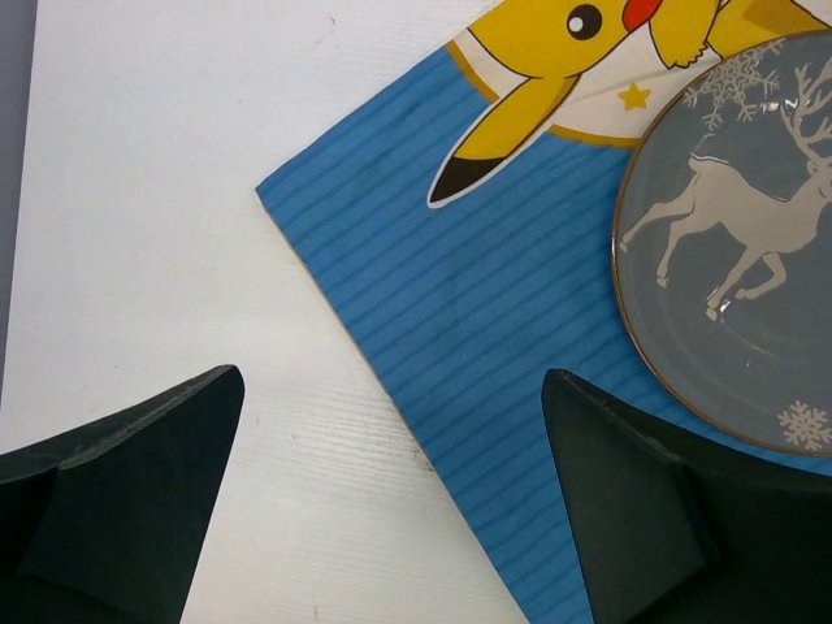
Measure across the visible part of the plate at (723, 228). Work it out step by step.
Actual size ≈ 18.7 cm
Edge pixels: (722, 61), (722, 429)
Size in pixels = 429 - 61 = 368 px
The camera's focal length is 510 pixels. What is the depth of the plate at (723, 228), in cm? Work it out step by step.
Depth = focal length · actual size / size in pixels = 510 · 18.7 / 368 = 25.9 cm
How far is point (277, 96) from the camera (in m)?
0.303
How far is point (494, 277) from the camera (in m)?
0.287
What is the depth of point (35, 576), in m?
0.070
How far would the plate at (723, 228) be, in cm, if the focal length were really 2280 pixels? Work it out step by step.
Depth = focal length · actual size / size in pixels = 2280 · 18.7 / 368 = 115.9 cm
